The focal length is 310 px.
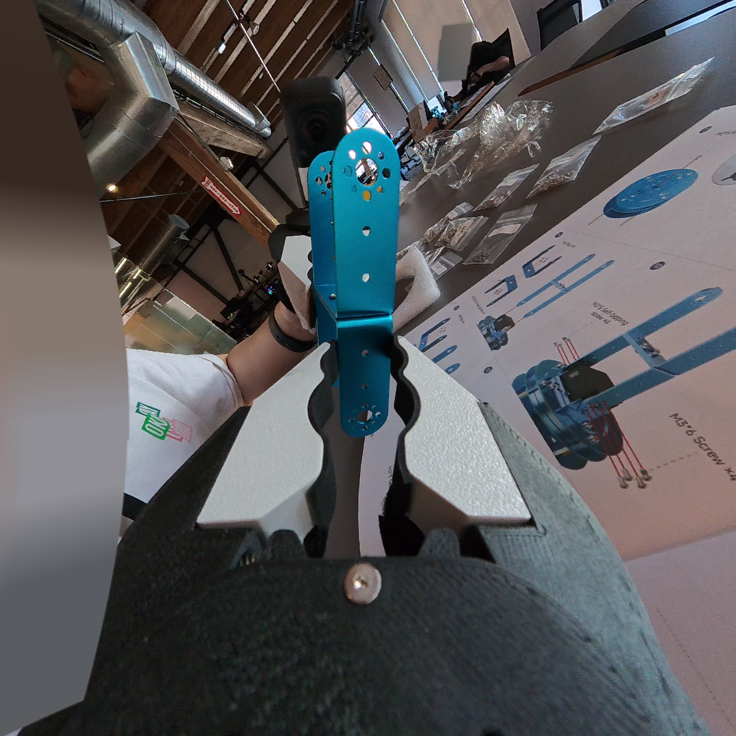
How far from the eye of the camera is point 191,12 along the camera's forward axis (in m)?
3.108

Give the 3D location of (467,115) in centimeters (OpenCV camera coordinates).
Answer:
(104.4, -266.0, 325.4)

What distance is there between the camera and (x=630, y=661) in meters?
0.045

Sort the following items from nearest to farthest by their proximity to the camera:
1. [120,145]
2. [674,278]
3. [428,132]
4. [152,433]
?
[674,278], [152,433], [120,145], [428,132]

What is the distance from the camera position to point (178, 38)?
3192 mm

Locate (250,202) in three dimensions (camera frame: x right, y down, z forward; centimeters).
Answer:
(-128.2, -180.9, 336.9)

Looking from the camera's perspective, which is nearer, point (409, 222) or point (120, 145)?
point (409, 222)

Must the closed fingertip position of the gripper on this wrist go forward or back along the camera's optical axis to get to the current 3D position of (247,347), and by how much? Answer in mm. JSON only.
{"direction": "forward", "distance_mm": 252}

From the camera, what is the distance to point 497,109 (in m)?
0.509

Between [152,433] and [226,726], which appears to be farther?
[152,433]

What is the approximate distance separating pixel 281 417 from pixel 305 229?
0.653 feet

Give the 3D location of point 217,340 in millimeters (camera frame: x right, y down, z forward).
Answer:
(-1978, -365, 4060)

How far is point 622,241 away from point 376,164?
151 millimetres

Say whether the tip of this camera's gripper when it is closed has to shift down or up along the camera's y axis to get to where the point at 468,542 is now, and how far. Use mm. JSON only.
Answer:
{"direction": "down", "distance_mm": 49}

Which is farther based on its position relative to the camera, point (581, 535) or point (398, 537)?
point (398, 537)

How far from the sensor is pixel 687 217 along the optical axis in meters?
0.148

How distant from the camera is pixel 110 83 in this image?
7.312ft

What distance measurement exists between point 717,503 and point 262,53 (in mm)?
6958

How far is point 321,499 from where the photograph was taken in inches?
2.87

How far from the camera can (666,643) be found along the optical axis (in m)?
0.080

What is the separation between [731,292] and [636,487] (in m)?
0.080

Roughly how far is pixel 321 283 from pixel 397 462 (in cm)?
11.7

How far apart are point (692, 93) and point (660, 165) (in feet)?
0.267

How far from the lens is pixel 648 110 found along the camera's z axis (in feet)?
0.780

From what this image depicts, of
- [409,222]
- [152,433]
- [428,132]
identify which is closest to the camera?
[152,433]

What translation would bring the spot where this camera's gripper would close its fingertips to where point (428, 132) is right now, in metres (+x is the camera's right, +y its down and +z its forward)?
(0.796, -3.089, 3.907)

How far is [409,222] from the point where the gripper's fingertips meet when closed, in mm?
427
